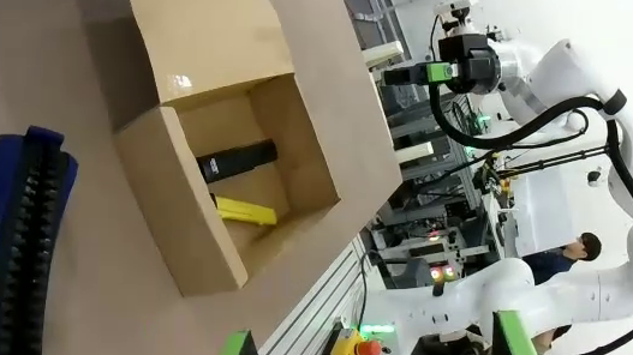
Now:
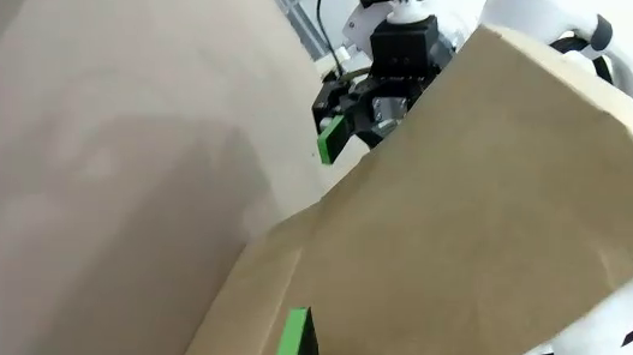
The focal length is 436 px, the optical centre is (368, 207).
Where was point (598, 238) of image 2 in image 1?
moved
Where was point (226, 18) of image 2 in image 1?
out of view
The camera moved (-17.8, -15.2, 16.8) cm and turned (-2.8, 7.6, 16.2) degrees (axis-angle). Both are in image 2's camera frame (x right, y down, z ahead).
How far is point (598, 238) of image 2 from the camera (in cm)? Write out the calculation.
In image 1: it moved, so can't triangulate
Estimated depth ≈ 9.1 cm
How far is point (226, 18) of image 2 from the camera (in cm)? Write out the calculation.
In image 1: out of view, so can't triangulate
Estimated depth ≈ 51.0 cm
